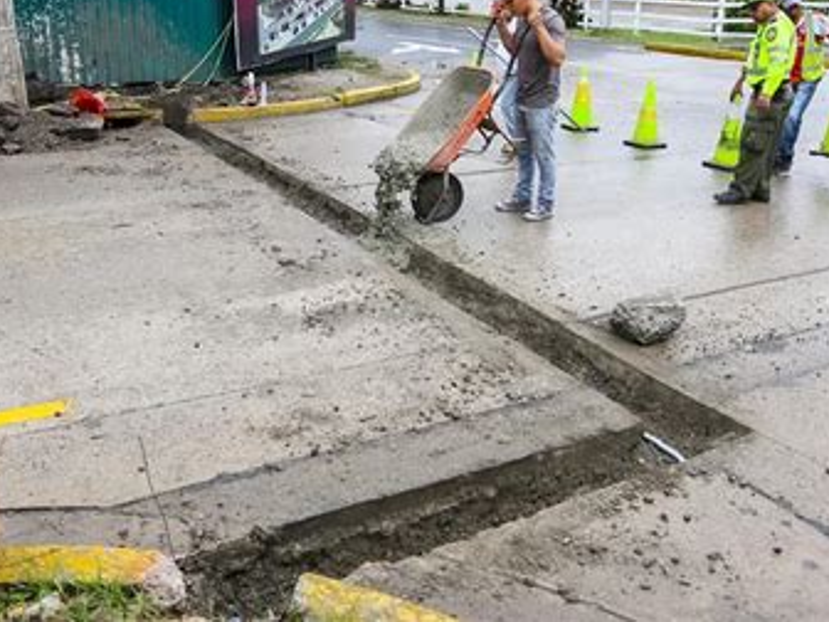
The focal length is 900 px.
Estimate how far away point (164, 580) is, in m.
2.75
